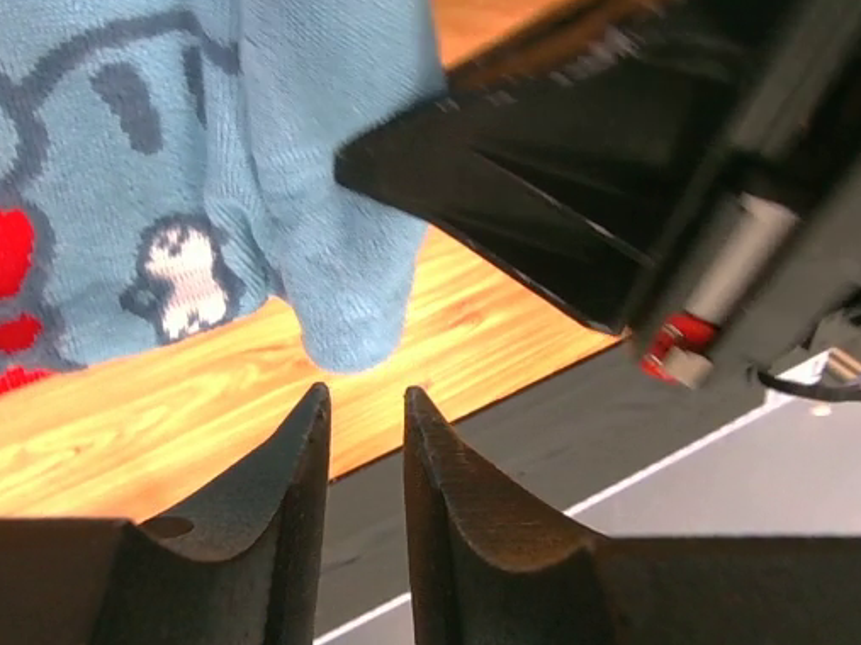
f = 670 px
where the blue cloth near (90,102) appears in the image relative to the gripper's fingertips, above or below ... above
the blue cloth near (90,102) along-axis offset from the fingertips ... 6.9 centimetres
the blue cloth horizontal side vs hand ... left
